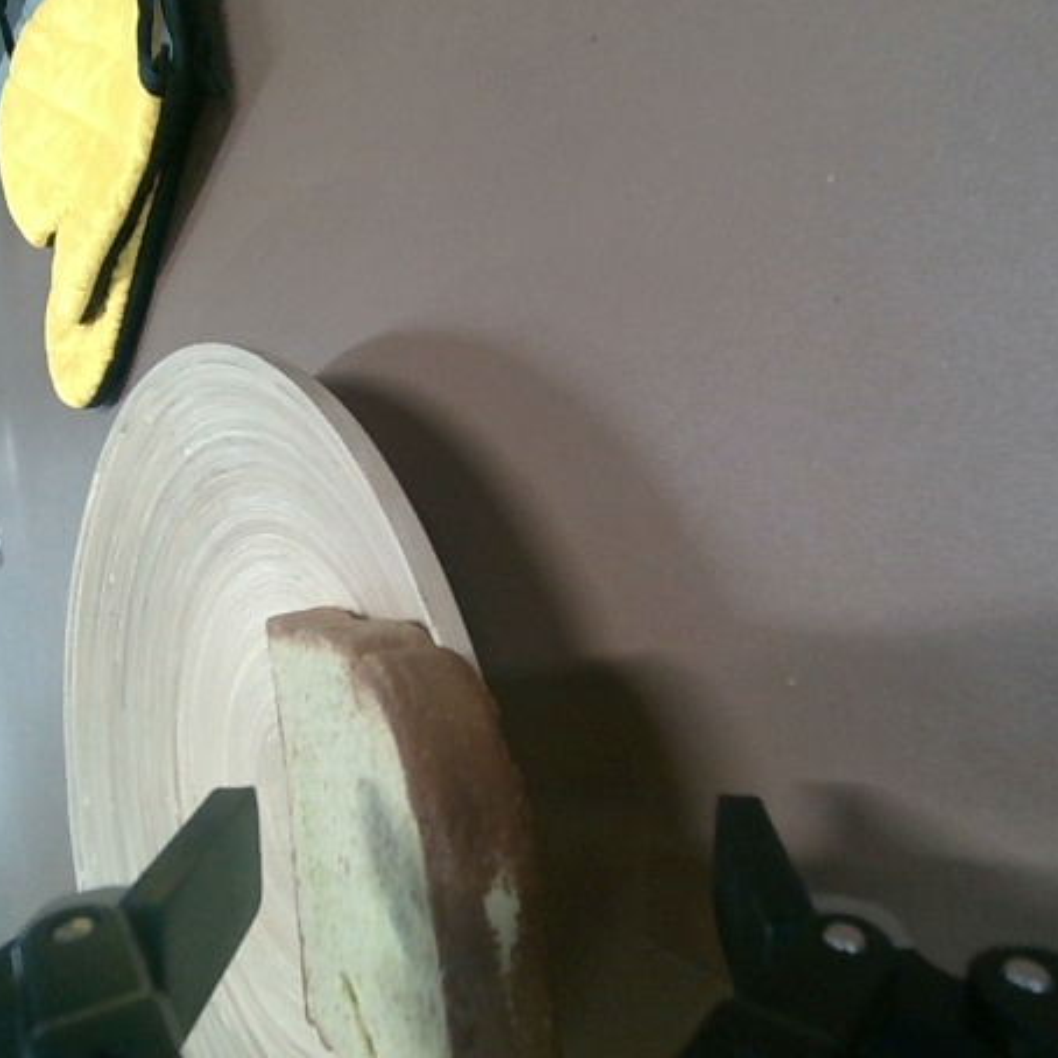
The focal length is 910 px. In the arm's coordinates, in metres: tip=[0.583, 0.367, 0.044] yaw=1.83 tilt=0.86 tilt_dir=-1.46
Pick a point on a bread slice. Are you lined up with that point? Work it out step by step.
Bread slice: pixel (397, 835)
Where the gripper would land, going straight down: (494, 830)
Gap right in the image ~ -0.001 m
Gap up in the image ~ 0.003 m
Image right, in the arm's axes = (cos(yaw), sin(yaw)) = (cos(1.83), sin(1.83)) = (-0.256, 0.967)
Image up, in the arm's axes = (-sin(yaw), cos(yaw)) = (-0.967, -0.256)
Move = gap right * image right + gap up * image up = -0.001 * (-0.256, 0.967) + 0.003 * (-0.967, -0.256) = (-0.003, -0.002) m
Target = tip + move = (0.583, 0.367) + (-0.003, -0.002) = (0.580, 0.365) m
Distance to move = sqrt((-0.003)**2 + (-0.002)**2) = 0.004 m
Lined up (within 0.02 m)? 0.004 < 0.02, so yes
